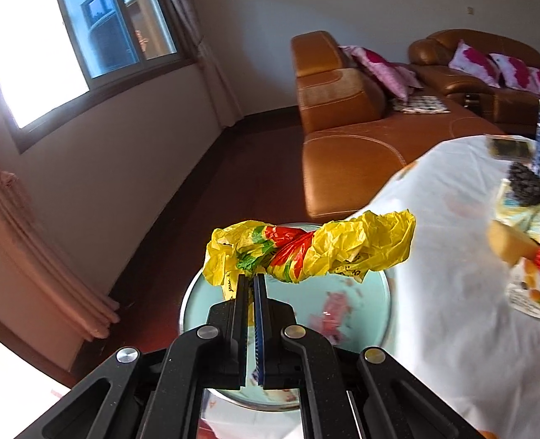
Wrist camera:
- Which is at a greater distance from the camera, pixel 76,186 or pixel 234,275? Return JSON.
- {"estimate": "pixel 76,186"}
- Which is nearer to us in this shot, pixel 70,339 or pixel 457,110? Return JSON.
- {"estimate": "pixel 70,339"}
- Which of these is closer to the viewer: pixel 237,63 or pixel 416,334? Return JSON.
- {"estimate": "pixel 416,334"}
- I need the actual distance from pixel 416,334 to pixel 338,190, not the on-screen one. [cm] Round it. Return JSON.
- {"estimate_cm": 70}
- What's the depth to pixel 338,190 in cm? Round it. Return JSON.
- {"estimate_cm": 82}
